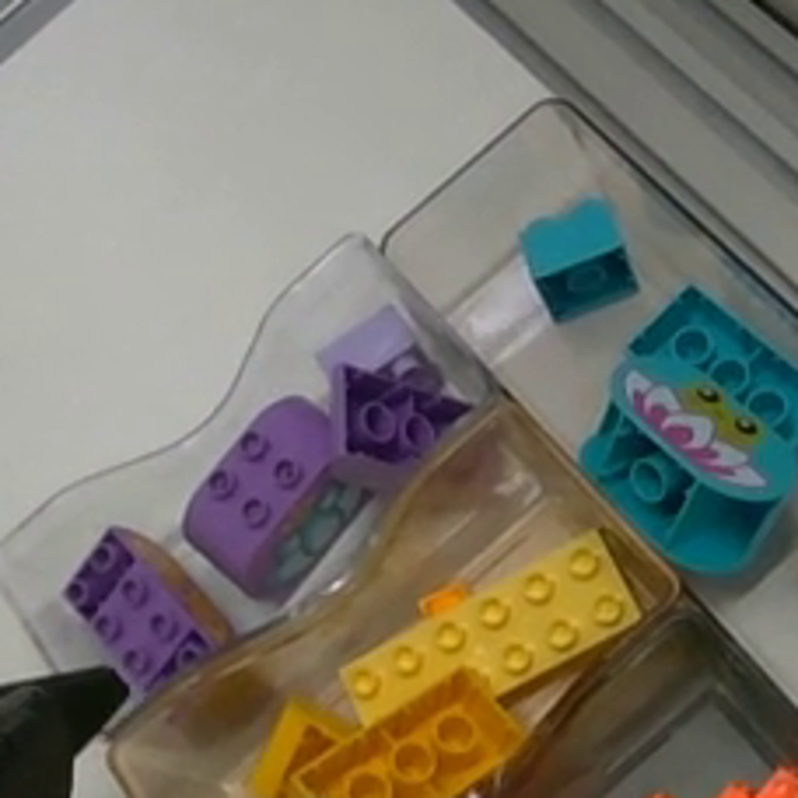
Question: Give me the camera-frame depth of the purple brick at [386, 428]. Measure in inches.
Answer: 17.0 in.

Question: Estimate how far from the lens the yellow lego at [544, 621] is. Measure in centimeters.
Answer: 41.7 cm.

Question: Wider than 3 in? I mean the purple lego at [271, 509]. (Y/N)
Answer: N.

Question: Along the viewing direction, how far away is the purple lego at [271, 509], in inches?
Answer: 17.2 in.

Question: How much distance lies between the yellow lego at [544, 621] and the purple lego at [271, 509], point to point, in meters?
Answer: 0.094 m.

